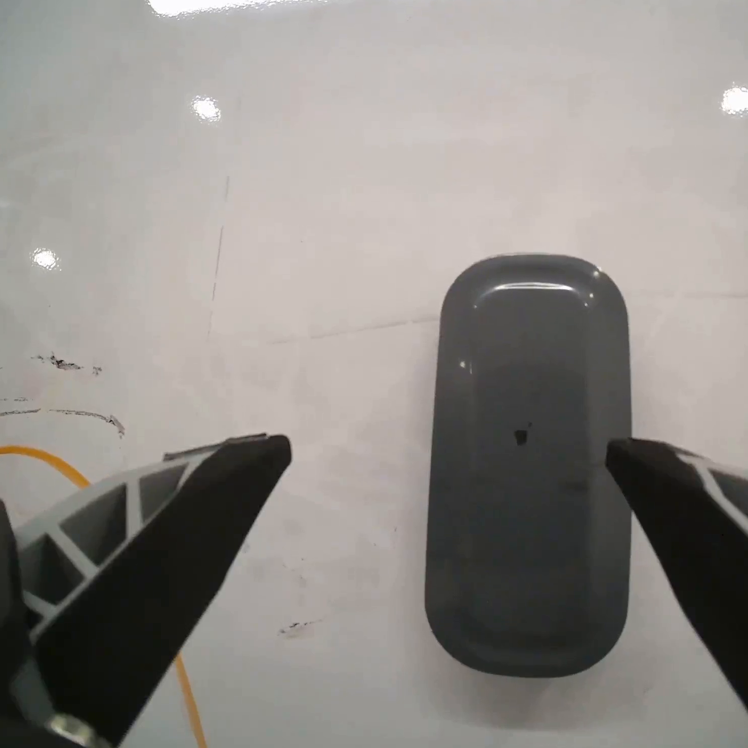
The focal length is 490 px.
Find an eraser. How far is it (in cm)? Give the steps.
Location: (526, 465)
Edge pixels: (524, 677), (538, 254)
Size in the image = sqrt((538 - 524)^2 + (677 - 254)^2) = 423 px
True size: about 12.7 cm
Distance = focal length * true size / size in the image = 490 * 12.7 / 423 = 14.7 cm
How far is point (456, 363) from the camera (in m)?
0.15
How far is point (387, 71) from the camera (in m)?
0.21
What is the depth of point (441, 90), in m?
0.20
